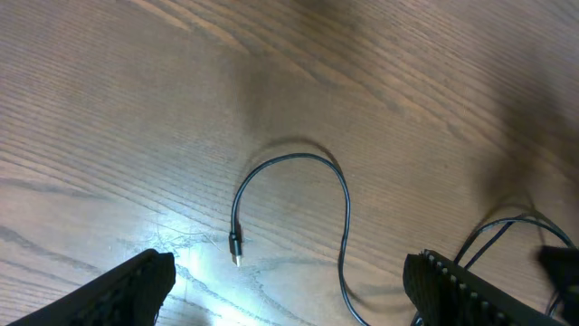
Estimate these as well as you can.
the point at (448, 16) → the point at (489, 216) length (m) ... 0.25
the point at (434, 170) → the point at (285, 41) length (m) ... 0.22
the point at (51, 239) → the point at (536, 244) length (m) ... 0.55
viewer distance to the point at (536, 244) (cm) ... 37
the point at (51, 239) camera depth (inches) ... 11
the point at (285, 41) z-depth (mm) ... 308
